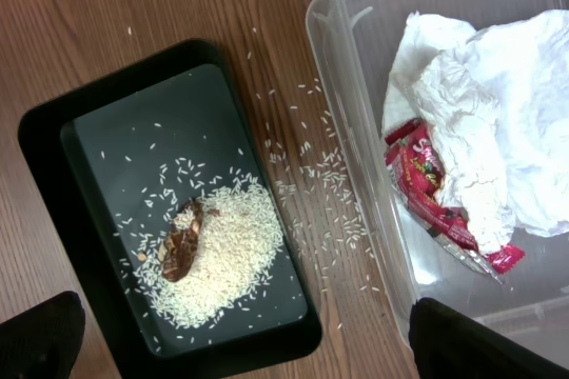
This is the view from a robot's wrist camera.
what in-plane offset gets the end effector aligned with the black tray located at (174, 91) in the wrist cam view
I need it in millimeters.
66 to the left, 19 up

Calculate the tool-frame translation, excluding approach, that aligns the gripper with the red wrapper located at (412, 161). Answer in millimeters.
127 to the right, 24 down

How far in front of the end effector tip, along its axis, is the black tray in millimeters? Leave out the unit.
237

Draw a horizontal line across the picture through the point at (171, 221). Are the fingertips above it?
no

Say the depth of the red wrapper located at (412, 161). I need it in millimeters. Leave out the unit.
265

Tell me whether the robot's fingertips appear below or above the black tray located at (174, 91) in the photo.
below

